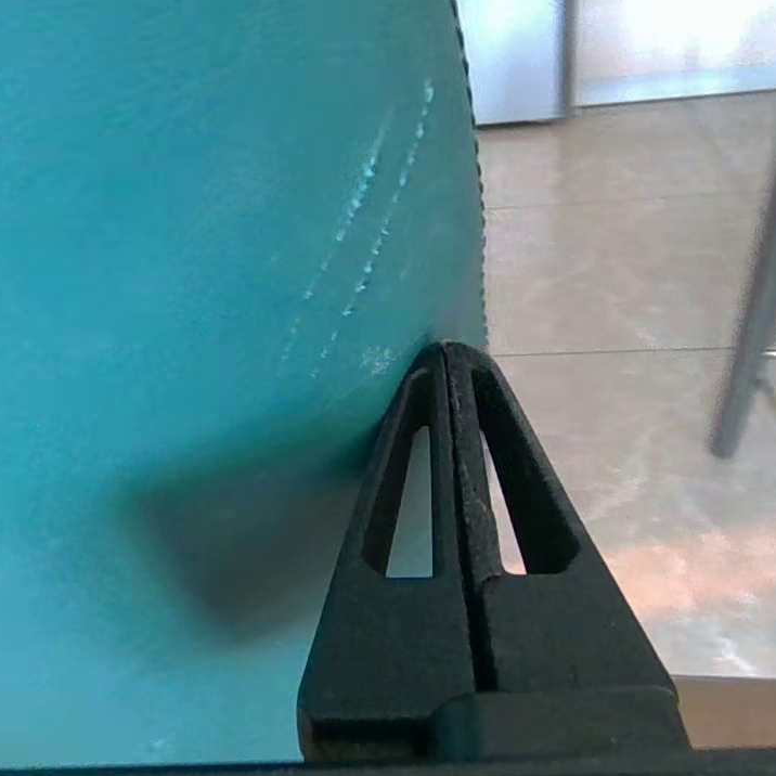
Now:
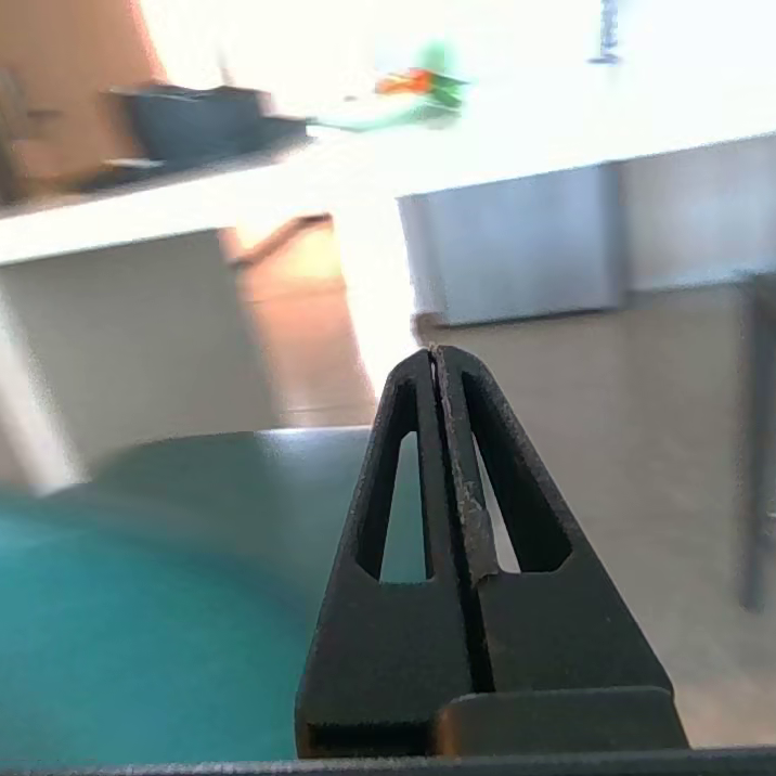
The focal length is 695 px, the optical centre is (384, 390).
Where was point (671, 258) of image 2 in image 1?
[618, 69]
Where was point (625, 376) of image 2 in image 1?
[571, 197]
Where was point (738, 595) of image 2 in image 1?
[705, 441]
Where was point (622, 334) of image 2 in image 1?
[565, 151]
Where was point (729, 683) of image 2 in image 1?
[701, 536]
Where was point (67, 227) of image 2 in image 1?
out of view
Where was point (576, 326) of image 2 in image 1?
[512, 140]
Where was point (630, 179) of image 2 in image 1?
out of view
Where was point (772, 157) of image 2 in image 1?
out of view
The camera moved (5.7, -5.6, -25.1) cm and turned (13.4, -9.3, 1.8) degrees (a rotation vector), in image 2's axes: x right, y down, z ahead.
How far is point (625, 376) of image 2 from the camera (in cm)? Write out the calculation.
In image 1: (571, 197)
Lens distortion: small
Corrected for the turn = (571, 197) rotated by (-13.4, 9.3, -1.8) degrees = (685, 351)
Disparity in x = 685 - 625 = 60 px
Pixels from centre = 685 - 384 = 301 px
Depth = (focal length * move right - pixels from centre * move ahead) / disparity = (695 * 5.7 - 301 * (-25.1)) / 60 = (3961.5 - (-7555.1)) / 60 = 11516.6 / 60 = 191.9 cm
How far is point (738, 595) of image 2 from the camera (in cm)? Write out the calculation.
In image 1: (705, 441)
Lens distortion: small
Corrected for the turn = (705, 441) rotated by (-13.4, 9.3, -1.8) degrees = (879, 611)
Disparity in x = 879 - 738 = 141 px
Pixels from centre = 879 - 384 = 495 px
Depth = (focal length * move right - pixels from centre * move ahead) / disparity = (695 * 5.7 - 495 * (-25.1)) / 141 = (3961.5 - (-12424.5)) / 141 = 16386 / 141 = 116.2 cm
